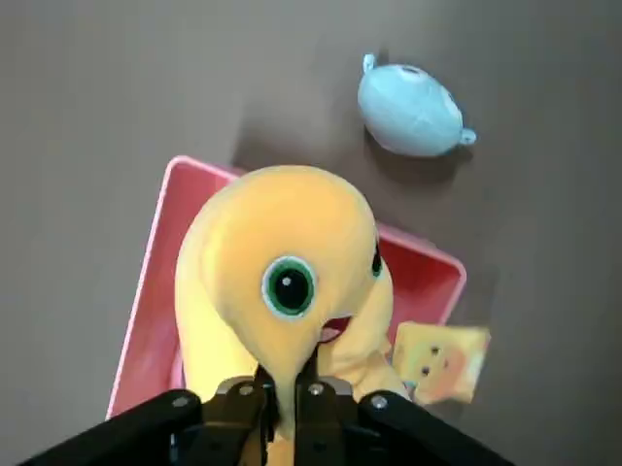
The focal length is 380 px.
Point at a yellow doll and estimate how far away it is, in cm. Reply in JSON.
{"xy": [282, 274], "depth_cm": 13.8}
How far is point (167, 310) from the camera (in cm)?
37.1
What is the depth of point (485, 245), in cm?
35.6
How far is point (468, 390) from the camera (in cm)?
28.4
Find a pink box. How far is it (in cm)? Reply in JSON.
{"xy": [429, 277], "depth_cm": 34.3}
